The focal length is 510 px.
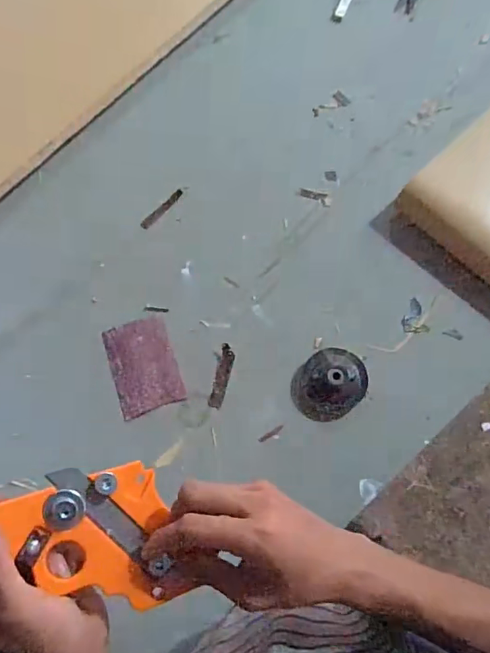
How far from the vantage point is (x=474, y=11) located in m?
0.863

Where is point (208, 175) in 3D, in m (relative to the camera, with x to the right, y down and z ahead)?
(-0.054, -0.205, 0.758)

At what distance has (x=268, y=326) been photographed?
68.9 centimetres

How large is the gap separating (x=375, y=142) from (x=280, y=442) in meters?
0.456

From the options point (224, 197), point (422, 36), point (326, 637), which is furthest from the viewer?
point (422, 36)

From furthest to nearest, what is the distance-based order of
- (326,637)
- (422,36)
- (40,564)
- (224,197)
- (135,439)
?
(422,36) > (224,197) > (135,439) > (326,637) > (40,564)

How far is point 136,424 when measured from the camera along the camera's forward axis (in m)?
0.642

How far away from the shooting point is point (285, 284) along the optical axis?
0.712 m

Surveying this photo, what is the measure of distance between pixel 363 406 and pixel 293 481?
0.439 feet

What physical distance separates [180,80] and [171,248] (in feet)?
0.826

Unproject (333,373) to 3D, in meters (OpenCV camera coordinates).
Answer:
(0.110, 0.065, 0.636)

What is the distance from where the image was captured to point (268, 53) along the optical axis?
2.661 ft

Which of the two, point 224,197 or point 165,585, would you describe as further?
point 224,197

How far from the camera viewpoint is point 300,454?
63.2cm

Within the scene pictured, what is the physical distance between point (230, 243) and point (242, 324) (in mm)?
122

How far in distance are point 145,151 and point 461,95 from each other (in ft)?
1.519

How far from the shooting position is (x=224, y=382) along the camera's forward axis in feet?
2.162

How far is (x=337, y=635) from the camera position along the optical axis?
1.161 ft

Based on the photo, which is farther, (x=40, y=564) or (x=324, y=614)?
(x=324, y=614)

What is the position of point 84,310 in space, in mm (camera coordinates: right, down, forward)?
(-221, -16, 698)

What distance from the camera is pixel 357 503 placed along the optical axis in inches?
23.57

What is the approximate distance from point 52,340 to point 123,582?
0.445m
